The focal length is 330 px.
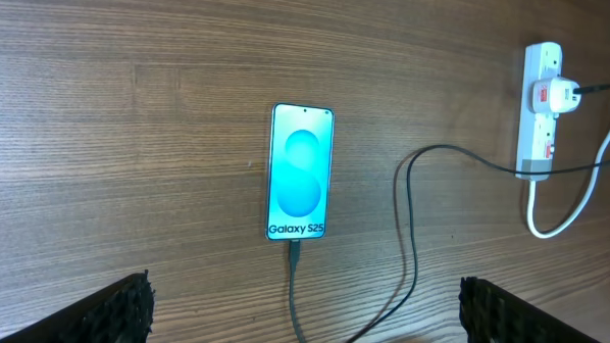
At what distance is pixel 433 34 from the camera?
425mm

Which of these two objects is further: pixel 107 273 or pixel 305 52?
pixel 305 52

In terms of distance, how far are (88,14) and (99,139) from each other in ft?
0.34

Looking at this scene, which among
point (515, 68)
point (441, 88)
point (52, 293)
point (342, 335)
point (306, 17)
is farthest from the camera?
point (515, 68)

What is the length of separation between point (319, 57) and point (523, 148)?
1.191 ft

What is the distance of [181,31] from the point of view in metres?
0.31

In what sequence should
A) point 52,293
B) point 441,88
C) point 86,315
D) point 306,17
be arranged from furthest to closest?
1. point 441,88
2. point 306,17
3. point 52,293
4. point 86,315

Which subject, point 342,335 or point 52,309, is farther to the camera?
point 342,335

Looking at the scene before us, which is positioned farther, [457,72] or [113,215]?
[457,72]

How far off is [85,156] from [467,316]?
1.028 ft

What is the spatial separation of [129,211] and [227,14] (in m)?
0.21

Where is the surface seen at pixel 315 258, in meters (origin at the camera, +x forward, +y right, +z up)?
(0.386, 0.013, -0.102)

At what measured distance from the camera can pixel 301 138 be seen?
35.8 centimetres

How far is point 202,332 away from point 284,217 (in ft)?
0.48

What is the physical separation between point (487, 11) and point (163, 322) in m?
0.56

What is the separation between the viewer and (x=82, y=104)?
0.29m

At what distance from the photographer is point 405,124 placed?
42.0 centimetres

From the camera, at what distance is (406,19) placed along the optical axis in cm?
40.7

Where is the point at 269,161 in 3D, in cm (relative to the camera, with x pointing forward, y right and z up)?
(35.3, -3.7, 1.0)

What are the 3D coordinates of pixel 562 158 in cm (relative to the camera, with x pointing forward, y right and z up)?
(55.9, 44.8, 2.2)

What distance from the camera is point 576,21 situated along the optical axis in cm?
54.2

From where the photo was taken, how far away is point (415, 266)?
1.471 feet

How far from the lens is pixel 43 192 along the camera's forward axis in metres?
0.28
